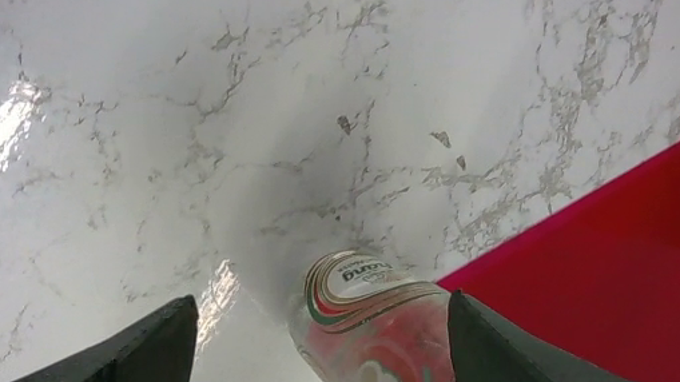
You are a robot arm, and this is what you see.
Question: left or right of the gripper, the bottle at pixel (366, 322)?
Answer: right

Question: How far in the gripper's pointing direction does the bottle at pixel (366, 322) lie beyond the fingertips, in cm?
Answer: 2.6 cm

